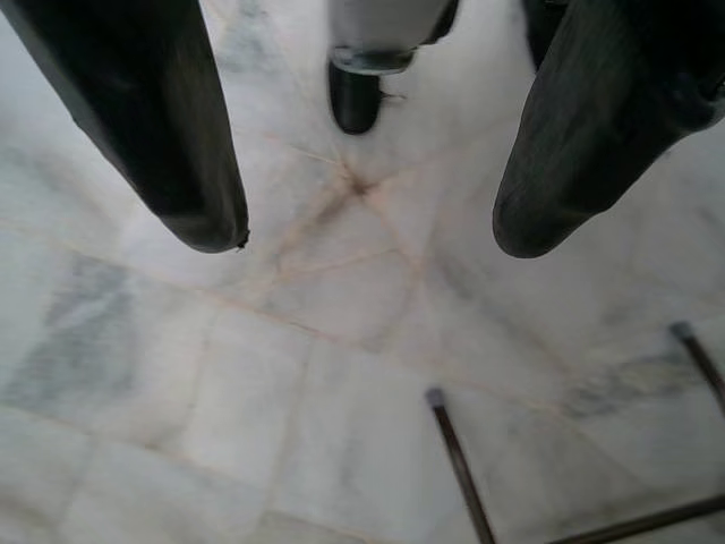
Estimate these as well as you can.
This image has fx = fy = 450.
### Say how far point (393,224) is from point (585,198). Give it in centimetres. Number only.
56.2

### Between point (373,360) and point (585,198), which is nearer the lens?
point (585,198)

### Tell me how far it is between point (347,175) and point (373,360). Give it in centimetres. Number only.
26.8

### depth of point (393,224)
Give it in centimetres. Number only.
63.0

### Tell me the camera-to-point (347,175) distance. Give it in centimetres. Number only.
61.5

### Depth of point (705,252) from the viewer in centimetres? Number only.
76.6

